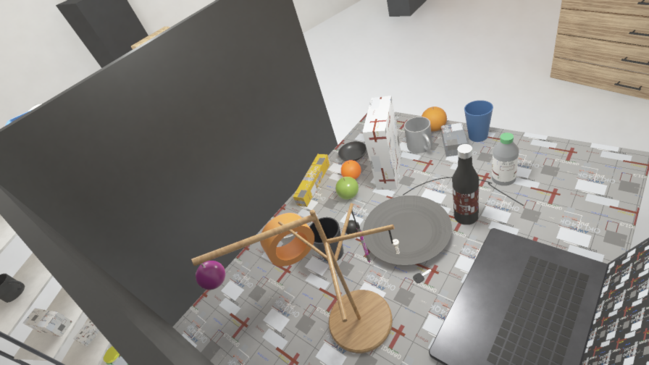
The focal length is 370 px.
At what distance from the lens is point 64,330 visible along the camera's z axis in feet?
4.684

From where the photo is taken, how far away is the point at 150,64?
0.993 meters

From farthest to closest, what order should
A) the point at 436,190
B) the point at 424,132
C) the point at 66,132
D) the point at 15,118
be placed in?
the point at 15,118, the point at 424,132, the point at 436,190, the point at 66,132

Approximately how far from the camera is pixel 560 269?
78.2cm

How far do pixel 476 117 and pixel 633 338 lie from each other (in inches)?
26.45

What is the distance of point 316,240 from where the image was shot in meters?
0.969

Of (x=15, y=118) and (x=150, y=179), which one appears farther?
(x=15, y=118)

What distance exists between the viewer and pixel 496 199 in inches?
38.26

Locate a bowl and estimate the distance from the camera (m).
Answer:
[352,150], 1.276 m

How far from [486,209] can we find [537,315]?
29.8 centimetres

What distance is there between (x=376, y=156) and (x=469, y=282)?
40.0cm

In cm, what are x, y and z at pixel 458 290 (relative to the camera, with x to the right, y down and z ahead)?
(30.0, 24.3, 82.4)

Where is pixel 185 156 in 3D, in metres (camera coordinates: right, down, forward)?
(-0.433, -0.083, 1.146)

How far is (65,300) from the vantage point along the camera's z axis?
155.4 cm

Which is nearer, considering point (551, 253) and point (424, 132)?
point (551, 253)

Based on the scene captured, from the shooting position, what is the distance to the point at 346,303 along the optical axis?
85.9 centimetres

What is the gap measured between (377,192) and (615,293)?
1.970 feet

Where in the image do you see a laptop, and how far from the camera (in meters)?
(547, 308), 0.735 meters

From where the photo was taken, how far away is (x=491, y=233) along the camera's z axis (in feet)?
2.920

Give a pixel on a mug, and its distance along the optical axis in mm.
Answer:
(419, 138), 1140 mm
